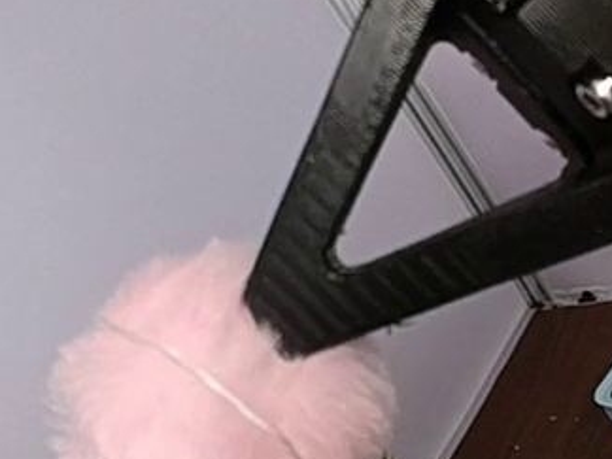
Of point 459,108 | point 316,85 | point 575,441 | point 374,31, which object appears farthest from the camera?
point 459,108

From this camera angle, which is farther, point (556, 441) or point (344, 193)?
point (556, 441)

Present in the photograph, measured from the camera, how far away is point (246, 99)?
0.769 metres

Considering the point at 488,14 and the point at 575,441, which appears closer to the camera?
the point at 488,14

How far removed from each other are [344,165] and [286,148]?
27.49 inches

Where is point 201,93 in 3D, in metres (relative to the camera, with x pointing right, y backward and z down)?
(-0.125, -0.736, -0.160)

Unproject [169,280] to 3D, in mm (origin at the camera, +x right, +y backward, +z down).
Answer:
(-23, -104, 8)

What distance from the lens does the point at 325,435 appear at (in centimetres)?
9.6

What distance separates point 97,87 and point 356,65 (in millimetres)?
635

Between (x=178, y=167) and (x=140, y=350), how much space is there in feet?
2.057

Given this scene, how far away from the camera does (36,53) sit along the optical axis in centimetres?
63.2

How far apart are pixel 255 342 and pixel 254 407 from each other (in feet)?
0.038

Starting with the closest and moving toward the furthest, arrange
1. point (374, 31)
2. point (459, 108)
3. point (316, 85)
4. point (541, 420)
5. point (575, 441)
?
point (374, 31) → point (575, 441) → point (541, 420) → point (316, 85) → point (459, 108)

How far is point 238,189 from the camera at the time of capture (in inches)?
29.10

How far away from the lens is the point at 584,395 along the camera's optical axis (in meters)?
0.716

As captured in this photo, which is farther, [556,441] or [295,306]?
[556,441]

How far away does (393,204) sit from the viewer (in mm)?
867

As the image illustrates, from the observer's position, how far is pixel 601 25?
7.4cm

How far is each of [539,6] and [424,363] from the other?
31.41 inches

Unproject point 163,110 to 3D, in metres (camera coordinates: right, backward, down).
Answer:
(-0.163, -0.705, -0.135)

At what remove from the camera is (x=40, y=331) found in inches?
23.04

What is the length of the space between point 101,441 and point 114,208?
0.590 meters

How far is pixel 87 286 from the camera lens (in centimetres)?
62.1
